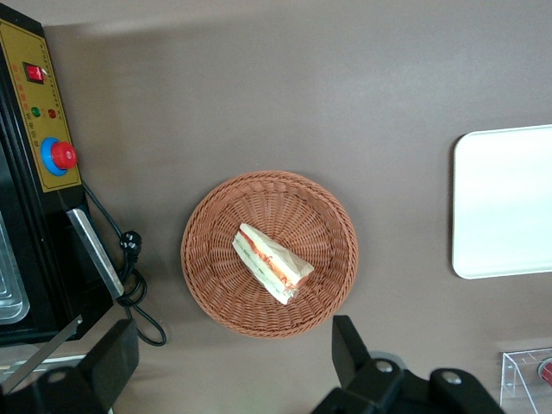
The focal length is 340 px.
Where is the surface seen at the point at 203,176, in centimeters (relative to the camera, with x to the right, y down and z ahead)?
(-12.9, -6.1, 57.9)

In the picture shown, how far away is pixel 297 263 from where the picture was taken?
53.5cm

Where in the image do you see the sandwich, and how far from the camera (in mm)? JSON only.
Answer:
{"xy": [272, 263], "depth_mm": 513}

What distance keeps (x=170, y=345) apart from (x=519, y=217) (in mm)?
690

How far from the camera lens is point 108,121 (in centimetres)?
55.9

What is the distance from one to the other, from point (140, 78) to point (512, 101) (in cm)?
61.9

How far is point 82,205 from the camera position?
0.561 meters

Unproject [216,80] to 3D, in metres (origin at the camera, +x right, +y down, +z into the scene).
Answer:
(-0.102, -0.214, 0.547)

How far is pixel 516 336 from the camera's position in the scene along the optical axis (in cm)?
64.6

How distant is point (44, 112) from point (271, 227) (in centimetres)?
38.8

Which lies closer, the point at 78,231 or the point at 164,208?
the point at 78,231

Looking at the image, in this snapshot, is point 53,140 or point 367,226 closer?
point 53,140

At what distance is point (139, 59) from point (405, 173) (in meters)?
0.484

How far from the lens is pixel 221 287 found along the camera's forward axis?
0.603 meters

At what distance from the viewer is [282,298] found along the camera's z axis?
49.6cm

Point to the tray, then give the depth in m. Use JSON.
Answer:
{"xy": [504, 203], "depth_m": 0.588}

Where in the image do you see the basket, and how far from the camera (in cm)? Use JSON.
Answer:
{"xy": [216, 285], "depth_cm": 59.9}

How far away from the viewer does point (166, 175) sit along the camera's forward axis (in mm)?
579

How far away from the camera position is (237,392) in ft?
2.199

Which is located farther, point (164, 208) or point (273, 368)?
point (273, 368)
